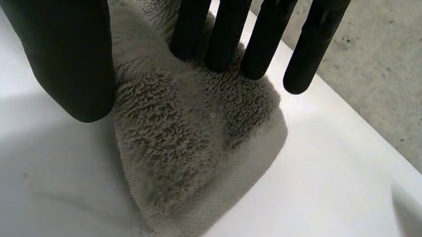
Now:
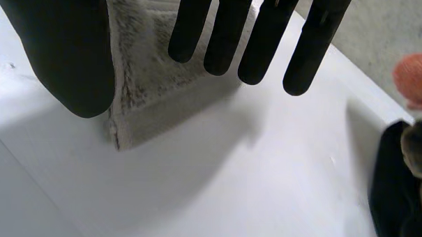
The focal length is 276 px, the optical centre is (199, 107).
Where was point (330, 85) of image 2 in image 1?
[370, 170]
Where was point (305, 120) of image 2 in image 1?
[357, 226]
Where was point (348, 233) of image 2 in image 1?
out of view
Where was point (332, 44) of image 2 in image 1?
[360, 116]
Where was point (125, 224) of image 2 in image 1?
out of view
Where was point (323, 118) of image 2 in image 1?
[374, 220]
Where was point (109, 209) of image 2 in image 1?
out of view
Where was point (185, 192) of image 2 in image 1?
out of view
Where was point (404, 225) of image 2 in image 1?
out of view
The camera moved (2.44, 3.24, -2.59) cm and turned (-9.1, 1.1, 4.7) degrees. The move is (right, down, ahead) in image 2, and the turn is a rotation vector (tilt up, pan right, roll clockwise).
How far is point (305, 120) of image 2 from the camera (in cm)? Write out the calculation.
Same point in image 1: (357, 226)
Lens distortion: small
With the camera's turn undone = (357, 226) rotated by (9.1, -1.1, -4.7) degrees = (349, 164)
Shift in x = 349 − 305 = 44 px
Pixels from centre = 349 − 199 = 150 px
Depth = (focal length × move right − pixels from centre × move ahead) / shift = (276 × 2.44 − 150 × (-2.59)) / 44 = (673.44 − (-388.5)) / 44 = 1061.94 / 44 = 24.1 cm
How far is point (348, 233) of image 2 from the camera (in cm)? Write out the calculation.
Same point in image 1: out of view, so can't triangulate
Estimated depth ≈ 17.0 cm
